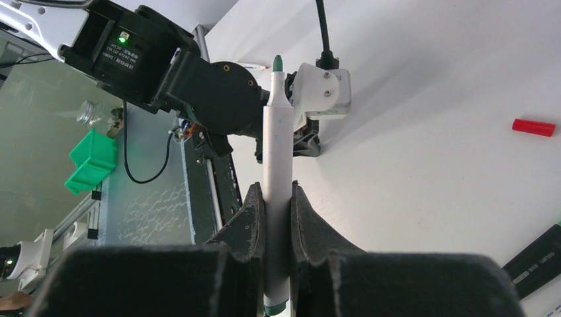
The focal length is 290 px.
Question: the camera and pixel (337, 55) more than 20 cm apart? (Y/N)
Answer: Y

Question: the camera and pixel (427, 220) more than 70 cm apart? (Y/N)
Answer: N

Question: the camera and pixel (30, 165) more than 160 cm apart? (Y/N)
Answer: Y

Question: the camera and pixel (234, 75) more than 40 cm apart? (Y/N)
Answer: N

